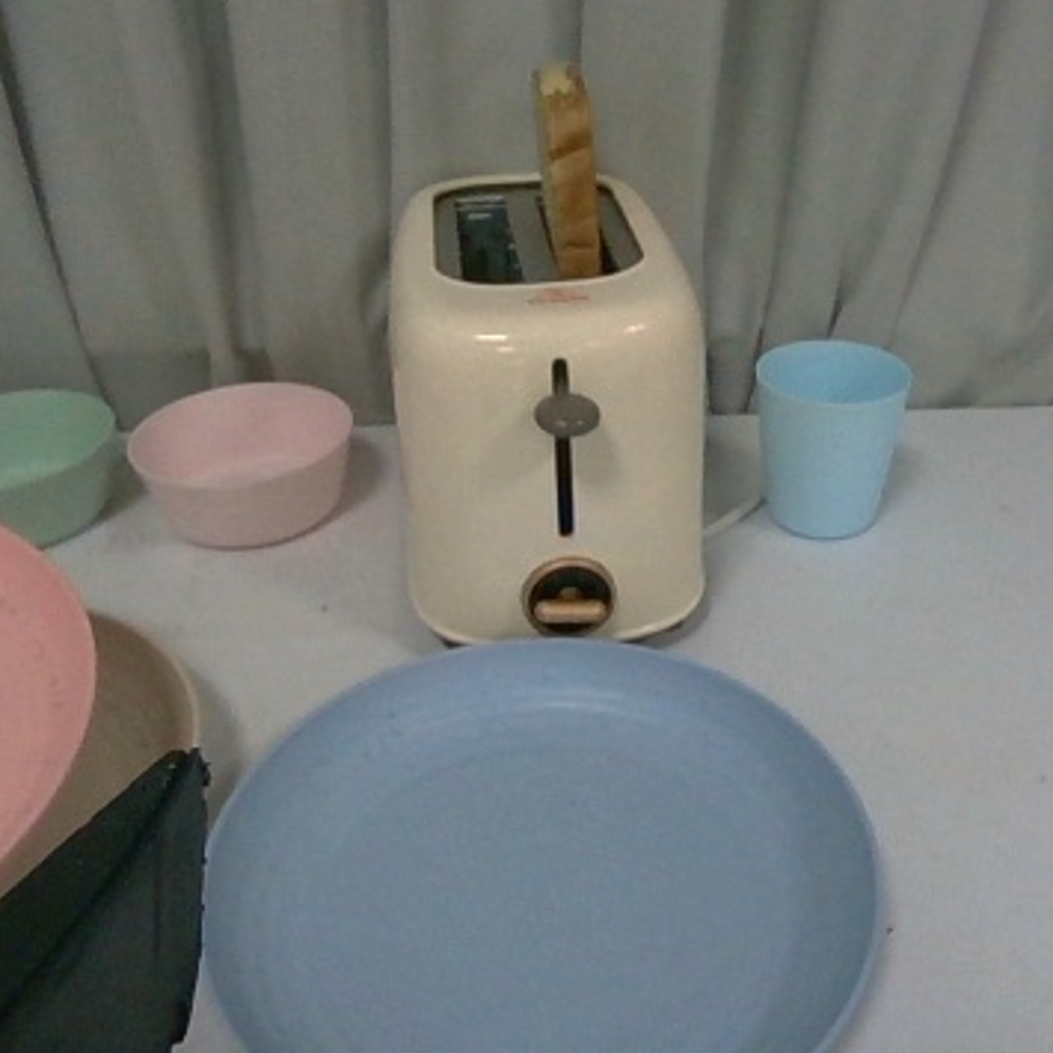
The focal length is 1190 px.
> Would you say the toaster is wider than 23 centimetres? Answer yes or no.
No.
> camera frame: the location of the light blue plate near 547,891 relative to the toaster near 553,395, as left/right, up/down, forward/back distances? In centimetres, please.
Left 0.2 centimetres, down 17.7 centimetres, back 3.4 centimetres.
